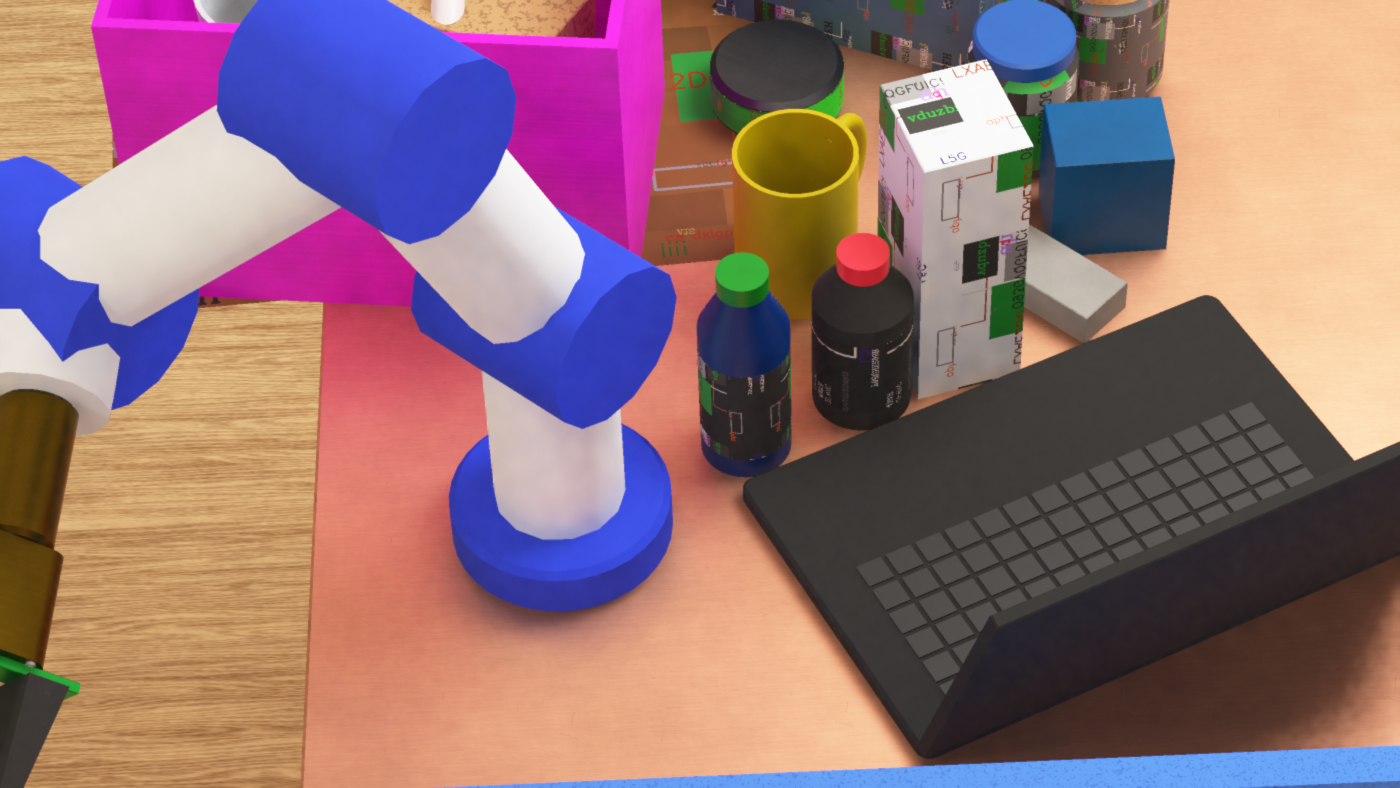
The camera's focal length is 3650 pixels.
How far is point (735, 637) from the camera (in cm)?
204.1
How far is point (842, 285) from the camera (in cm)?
207.8
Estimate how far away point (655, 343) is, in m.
1.964
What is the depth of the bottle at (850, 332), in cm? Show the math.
Physical size ≈ 5.7 cm
Edges: (812, 332), (912, 332)
Size in pixels = 912 − 812 = 100 px
Depth = focal length × physical size ÷ size in pixels = 3650 × 5.7 ÷ 100 = 208.1 cm
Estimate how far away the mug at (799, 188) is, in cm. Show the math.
Physical size ≈ 12.6 cm
Edges: (799, 109), (799, 319)
Size in pixels = 319 − 109 = 210 px
Depth = focal length × physical size ÷ size in pixels = 3650 × 12.6 ÷ 210 = 219.0 cm
